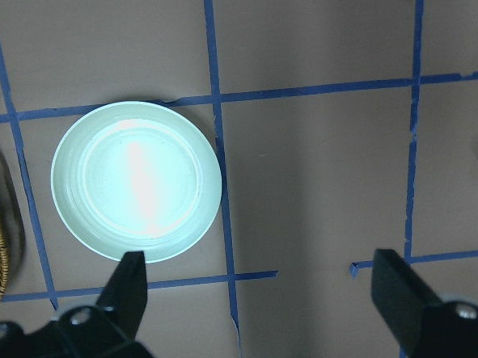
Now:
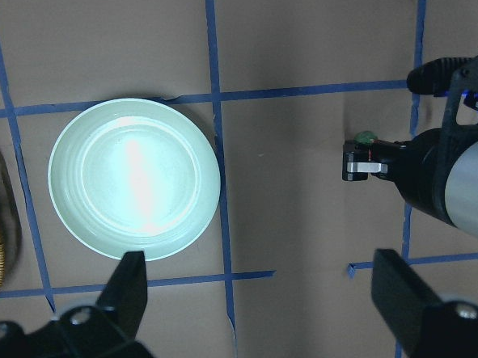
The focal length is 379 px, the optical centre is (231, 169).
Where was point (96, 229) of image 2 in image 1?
[99, 231]
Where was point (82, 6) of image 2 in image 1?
[82, 10]
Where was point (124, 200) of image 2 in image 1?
[126, 202]
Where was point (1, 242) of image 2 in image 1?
[5, 246]
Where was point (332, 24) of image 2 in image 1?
[330, 24]
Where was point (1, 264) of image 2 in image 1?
[5, 268]
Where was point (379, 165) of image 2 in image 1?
moved
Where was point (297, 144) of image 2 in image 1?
[297, 144]
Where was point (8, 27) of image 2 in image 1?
[9, 33]
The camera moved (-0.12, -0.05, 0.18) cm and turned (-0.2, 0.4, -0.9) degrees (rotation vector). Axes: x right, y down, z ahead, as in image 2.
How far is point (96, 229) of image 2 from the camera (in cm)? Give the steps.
Match in image 1: (99, 231)
Lens distortion: small
Without the rotation = (99, 231) rotated by (0.2, -0.4, 0.9) degrees = (95, 228)
Shift in x = 95 − 96 = -1 px, too small to triangulate
Estimated depth ≈ 46.5 cm
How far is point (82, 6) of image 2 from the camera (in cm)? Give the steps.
Match in image 1: (82, 10)
Lens distortion: small
Without the rotation = (82, 10) rotated by (0.2, -0.4, 0.9) degrees = (81, 6)
Shift in x = 81 − 82 = -1 px, too small to triangulate
Estimated depth ≈ 41.0 cm
